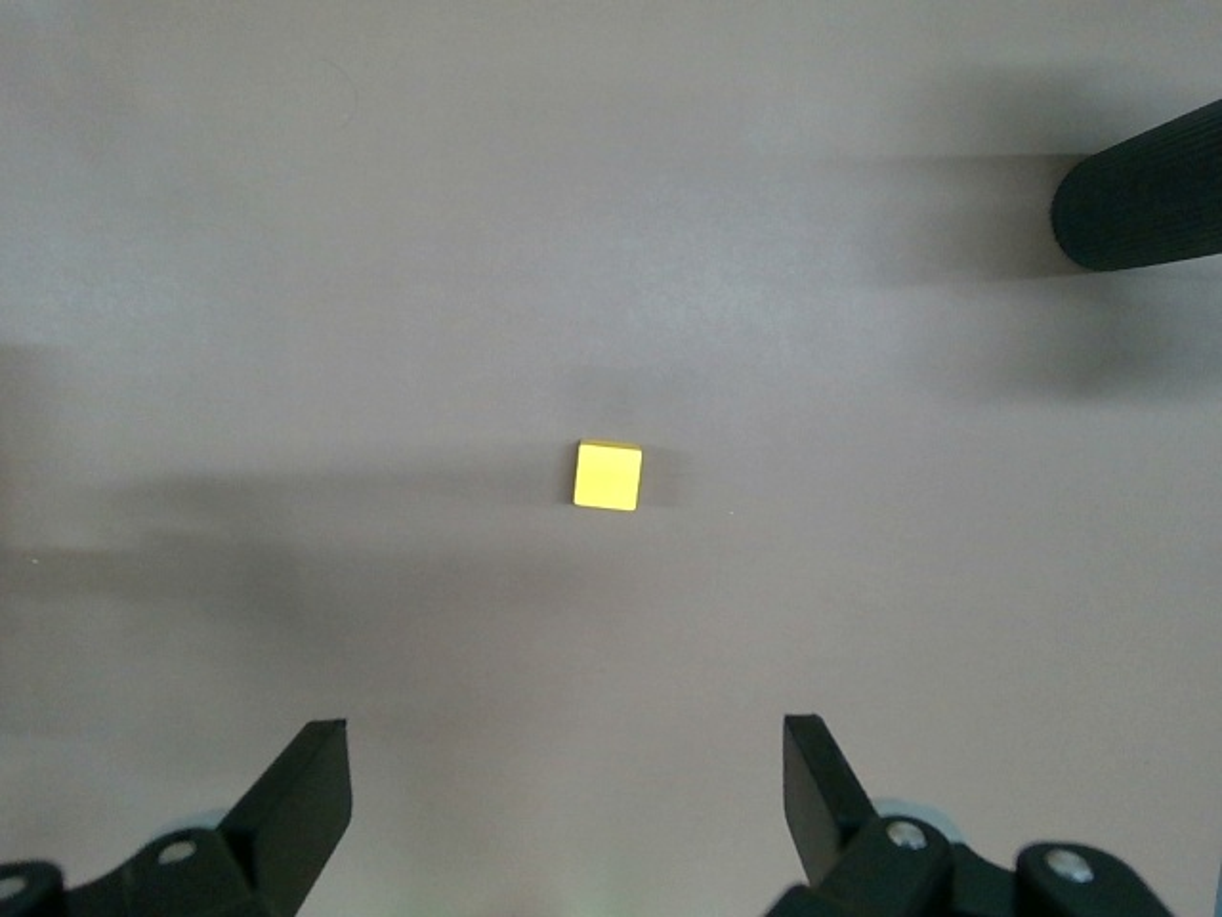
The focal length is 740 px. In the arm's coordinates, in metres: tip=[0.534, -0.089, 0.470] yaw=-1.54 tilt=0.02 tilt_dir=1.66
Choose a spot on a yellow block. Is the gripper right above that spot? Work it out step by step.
Yellow block: at (608, 467)
Spot straight below the gripper: (609, 473)
Offset right in the image ≈ -0.001 m
Offset up in the image ≈ 0.005 m
Image right, in the arm's axes = (cos(yaw), sin(yaw)) = (cos(-1.54), sin(-1.54)) = (0.031, -1.000)
Image up, in the arm's axes = (-sin(yaw), cos(yaw)) = (1.000, 0.031)
Move = offset right × image right + offset up × image up = -0.001 × (0.031, -1.000) + 0.005 × (1.000, 0.031) = (0.005, 0.001) m
Goal = tip + move = (0.534, -0.089) + (0.005, 0.001) = (0.539, -0.088) m
Distance to move = √(0.005² + 0.001²) = 0.005 m
Lined up (within 0.02 m)? 0.005 < 0.02, so yes
